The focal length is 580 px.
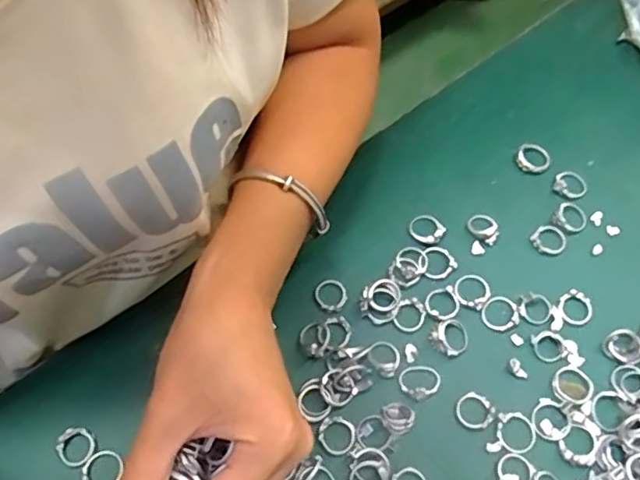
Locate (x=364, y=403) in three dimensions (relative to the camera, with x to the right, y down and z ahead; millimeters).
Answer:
(25, 93, 330)

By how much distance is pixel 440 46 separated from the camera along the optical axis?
55.07 inches

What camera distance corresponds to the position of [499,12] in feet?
4.508

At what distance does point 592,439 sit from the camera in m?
0.318

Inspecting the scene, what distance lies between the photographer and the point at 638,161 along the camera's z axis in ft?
1.291

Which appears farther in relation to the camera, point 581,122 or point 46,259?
point 581,122

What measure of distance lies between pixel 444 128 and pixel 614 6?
16.7 cm

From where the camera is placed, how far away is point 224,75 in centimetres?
24.6

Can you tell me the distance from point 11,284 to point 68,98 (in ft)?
0.269

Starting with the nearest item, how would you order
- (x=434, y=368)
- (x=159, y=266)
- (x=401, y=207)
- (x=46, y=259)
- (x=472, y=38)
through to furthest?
(x=46, y=259)
(x=159, y=266)
(x=434, y=368)
(x=401, y=207)
(x=472, y=38)

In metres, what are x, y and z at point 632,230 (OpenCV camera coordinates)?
(0.201, -0.006, 0.371)

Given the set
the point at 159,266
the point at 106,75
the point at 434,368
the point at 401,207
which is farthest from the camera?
the point at 401,207

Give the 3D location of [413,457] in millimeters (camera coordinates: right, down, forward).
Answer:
(52, 120, 319)

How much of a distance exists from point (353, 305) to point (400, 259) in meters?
0.042

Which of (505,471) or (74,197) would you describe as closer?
(74,197)

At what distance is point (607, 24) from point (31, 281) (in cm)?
43.9

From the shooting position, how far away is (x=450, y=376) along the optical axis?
13.28 inches

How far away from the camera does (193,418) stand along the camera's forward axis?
0.759ft

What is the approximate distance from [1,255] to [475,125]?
31.4cm

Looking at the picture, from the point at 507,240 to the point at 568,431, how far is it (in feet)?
0.397

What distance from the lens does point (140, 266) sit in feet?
0.950

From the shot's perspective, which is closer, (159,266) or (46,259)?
(46,259)

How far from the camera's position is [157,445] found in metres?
0.230
